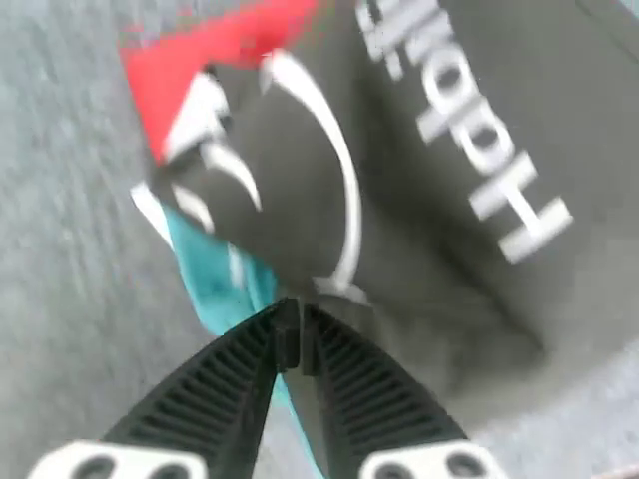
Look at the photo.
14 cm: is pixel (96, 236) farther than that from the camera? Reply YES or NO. YES
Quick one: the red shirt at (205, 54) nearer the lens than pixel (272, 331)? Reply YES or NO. NO
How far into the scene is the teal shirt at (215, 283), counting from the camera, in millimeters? 169 mm
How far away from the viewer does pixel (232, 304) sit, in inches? 6.8 in
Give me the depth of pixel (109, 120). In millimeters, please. 184 mm
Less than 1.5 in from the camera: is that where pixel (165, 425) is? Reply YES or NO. NO
